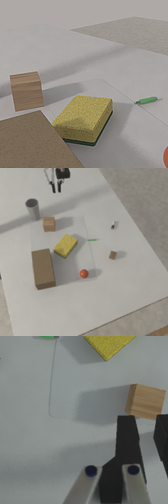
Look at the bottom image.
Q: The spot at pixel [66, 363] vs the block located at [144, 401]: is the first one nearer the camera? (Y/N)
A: N
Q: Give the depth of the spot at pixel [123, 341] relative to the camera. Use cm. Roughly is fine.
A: 27 cm
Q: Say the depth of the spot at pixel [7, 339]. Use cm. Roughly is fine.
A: 32 cm
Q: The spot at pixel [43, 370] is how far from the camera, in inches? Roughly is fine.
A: 13 in
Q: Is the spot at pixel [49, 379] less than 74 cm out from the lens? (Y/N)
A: Y
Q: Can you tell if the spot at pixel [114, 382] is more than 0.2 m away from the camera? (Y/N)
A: Y
